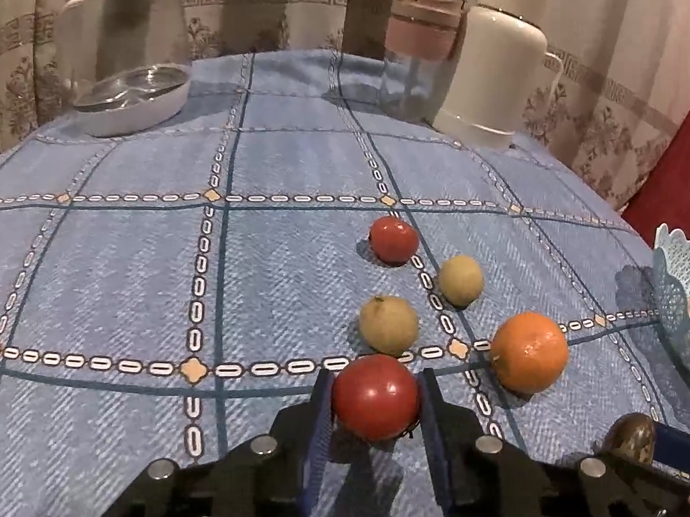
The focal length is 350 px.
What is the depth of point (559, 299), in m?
0.22
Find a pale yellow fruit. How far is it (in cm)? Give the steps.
Position in the image: (459, 280)
Edges: (446, 261), (475, 299)
Apparent span = √((475 - 446)² + (299 - 261)²) = 48 px
Actual span ≈ 2.6 cm
Distance from the camera = focal length · actual span / apparent span = 350 · 2.6 / 48 = 19.0 cm
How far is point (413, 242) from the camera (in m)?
0.20
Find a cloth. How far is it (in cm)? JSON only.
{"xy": [126, 300], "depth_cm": 14.3}
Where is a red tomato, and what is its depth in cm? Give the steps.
Position in the image: (374, 392)
Edges: (347, 366), (405, 429)
Apparent span = √((405 - 347)² + (429 - 366)²) = 86 px
Actual span ≈ 2.8 cm
Distance from the camera = focal length · actual span / apparent span = 350 · 2.8 / 86 = 11.4 cm
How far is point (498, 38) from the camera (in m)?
0.31
